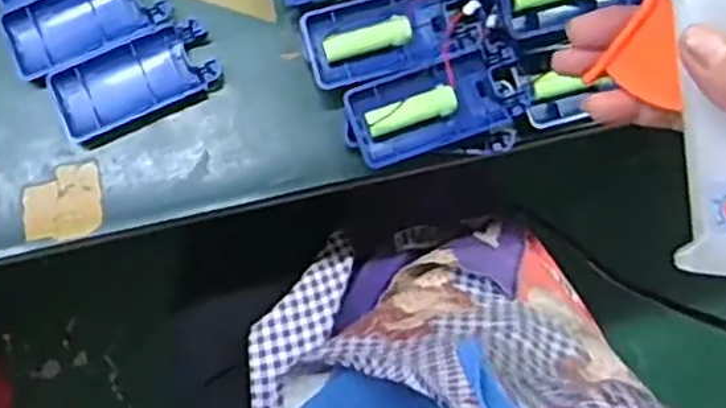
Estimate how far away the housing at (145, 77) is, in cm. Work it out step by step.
Edge pixels: (63, 125), (216, 59)
True span: about 9.5 cm
Span in pixels = sqrt((216 - 63)^2 + (125 - 59)^2) = 167 px
Focal length: about 800 px
Distance = focal length * true span / span in pixels = 800 * 9.5 / 167 = 45.5 cm
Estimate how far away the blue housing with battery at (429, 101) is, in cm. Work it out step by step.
Edge pixels: (347, 134), (496, 86)
True span: about 8.6 cm
Span in pixels = sqrt((496 - 347)^2 + (134 - 86)^2) = 157 px
Distance = focal length * true span / span in pixels = 800 * 8.6 / 157 = 43.8 cm
